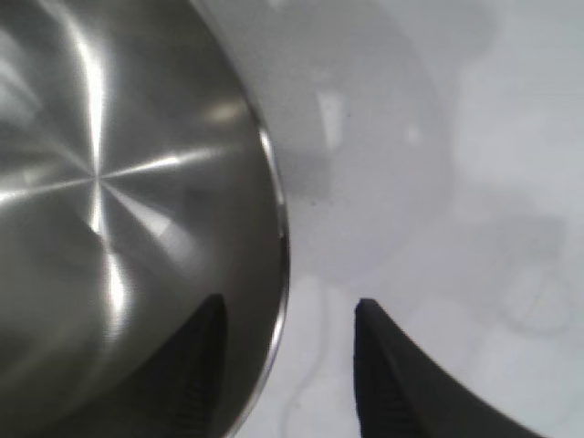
nearer the camera? the spot at pixel [391, 356] or the spot at pixel [119, 423]
Answer in a sentence.
The nearer one is the spot at pixel [119, 423].
Say whether the spot at pixel [322, 391] is located less than 130 mm from the camera that shot this. (Y/N)
N
The spot at pixel [325, 238] further away than the spot at pixel [370, 407]? (Y/N)
Y
I want to know how far the spot at pixel [119, 423] is from the spot at pixel [306, 393]. Use mm. Tell me briefly.
roughly 125 mm
How far is the spot at pixel [325, 238] away from the spot at pixel [370, 407] in mm? Answer in a sentence.
The distance is about 71 mm.
Estimate the real-world distance between the spot at pixel [217, 336] and the spot at pixel [391, 356]. Use mm. Answer in a sentence.
It comes to 38 mm.
